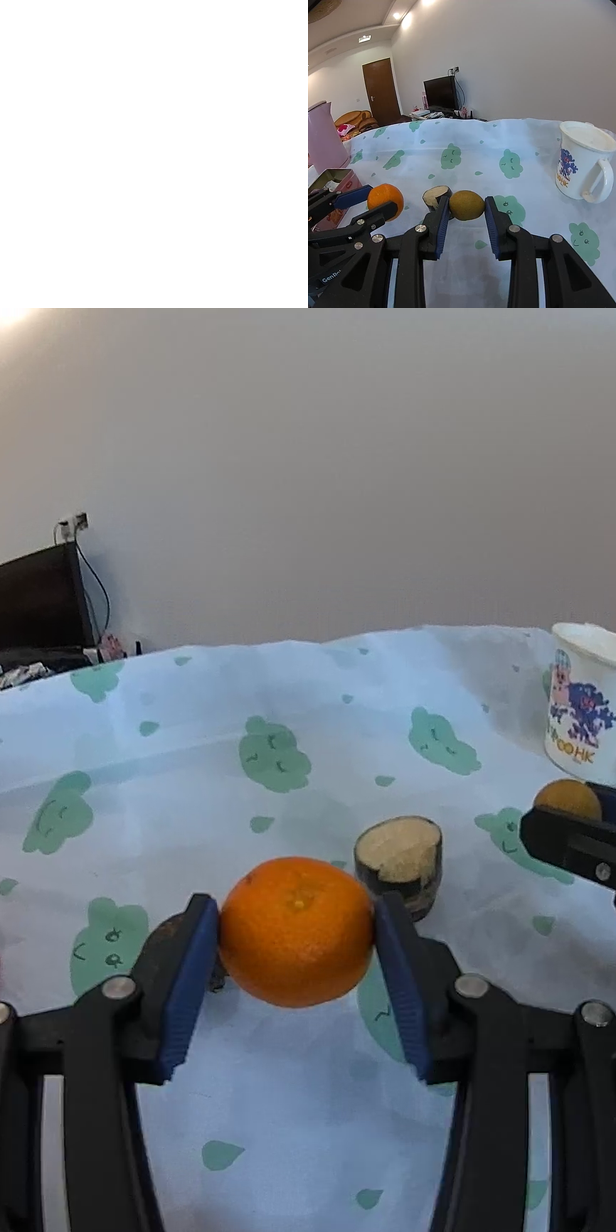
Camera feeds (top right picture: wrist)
Please compute the straight-line distance between the white mug at (580,166) and the small brownish-green fruit at (467,205). Answer in mm. Roughly is fine.
Straight line: 155 mm.
Which is the more faraway one, the white mug at (580,166) or the small brownish-green fruit at (467,205)?
The white mug is further.
The spot at pixel (570,106) is less than 2000 mm from camera, true? (yes/no)
yes
Is the spot at pixel (386,209) or is the spot at pixel (415,75) the farther one from the camera?
The spot at pixel (415,75) sits farther back.
